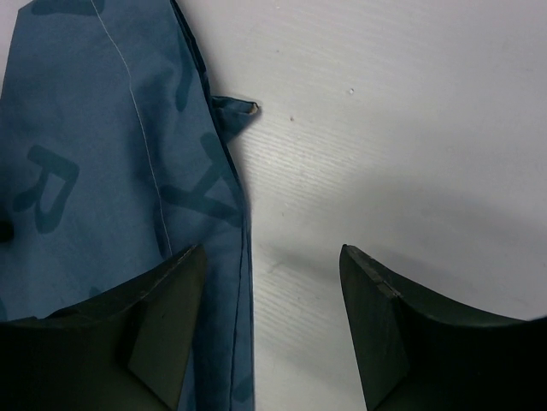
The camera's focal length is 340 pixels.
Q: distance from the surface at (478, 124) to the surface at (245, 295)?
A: 17.1 centimetres
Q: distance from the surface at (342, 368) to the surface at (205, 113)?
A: 17.8 centimetres
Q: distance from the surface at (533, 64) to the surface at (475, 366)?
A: 19.8 centimetres
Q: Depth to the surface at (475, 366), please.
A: 5.1 centimetres
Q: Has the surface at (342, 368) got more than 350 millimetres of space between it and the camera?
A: No
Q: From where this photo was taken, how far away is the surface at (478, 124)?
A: 18.7 centimetres
